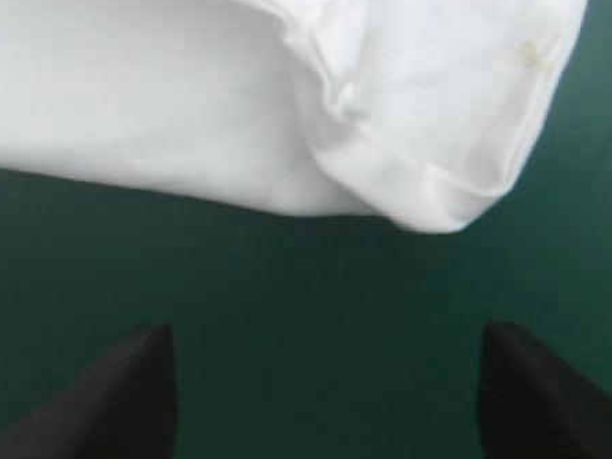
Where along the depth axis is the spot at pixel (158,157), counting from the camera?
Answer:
16.7 centimetres.
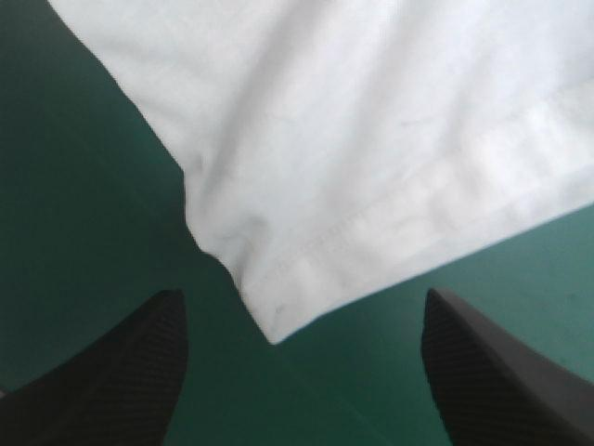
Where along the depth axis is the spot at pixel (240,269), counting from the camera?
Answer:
15.7 centimetres.
